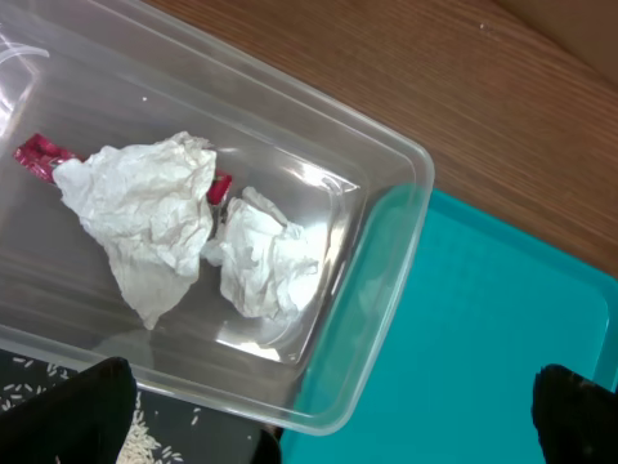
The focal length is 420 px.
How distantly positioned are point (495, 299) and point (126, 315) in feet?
1.04

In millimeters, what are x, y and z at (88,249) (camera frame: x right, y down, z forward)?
(-159, 13, 311)

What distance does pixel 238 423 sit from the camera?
32.8 cm

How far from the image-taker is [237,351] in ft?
1.08

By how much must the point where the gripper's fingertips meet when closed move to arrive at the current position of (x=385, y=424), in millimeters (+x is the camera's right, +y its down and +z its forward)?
(61, 132, 260)

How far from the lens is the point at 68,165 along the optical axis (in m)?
0.26

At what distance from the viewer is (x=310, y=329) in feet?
1.12

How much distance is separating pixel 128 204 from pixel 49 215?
7.0 centimetres

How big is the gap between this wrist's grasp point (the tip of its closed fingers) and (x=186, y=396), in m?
0.16

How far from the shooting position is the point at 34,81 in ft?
1.00

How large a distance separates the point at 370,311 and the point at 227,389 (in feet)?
0.47

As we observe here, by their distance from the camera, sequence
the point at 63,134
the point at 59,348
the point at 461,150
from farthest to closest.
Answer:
the point at 461,150, the point at 63,134, the point at 59,348

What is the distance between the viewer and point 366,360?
0.25 m

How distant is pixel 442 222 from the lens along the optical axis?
14.76 inches

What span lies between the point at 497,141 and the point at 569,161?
0.291 ft

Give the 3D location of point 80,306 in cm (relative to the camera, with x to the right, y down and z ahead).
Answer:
(-16.3, 5.3, 30.9)

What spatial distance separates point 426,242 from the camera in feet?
1.22

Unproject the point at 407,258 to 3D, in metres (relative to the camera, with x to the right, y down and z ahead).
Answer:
(0.060, 0.016, 0.251)

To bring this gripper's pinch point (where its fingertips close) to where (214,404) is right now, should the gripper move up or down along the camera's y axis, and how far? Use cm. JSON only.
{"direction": "down", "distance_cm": 6.1}

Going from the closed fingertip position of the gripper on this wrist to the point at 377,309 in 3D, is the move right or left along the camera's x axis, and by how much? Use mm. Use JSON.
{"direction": "right", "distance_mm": 37}

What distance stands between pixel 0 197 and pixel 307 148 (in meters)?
0.22

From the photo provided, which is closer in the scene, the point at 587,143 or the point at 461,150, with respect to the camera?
the point at 461,150

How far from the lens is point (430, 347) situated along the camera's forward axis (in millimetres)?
368

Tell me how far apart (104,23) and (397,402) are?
1.181ft

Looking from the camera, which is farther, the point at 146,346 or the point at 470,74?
the point at 470,74

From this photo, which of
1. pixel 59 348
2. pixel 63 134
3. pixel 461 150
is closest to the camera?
pixel 59 348
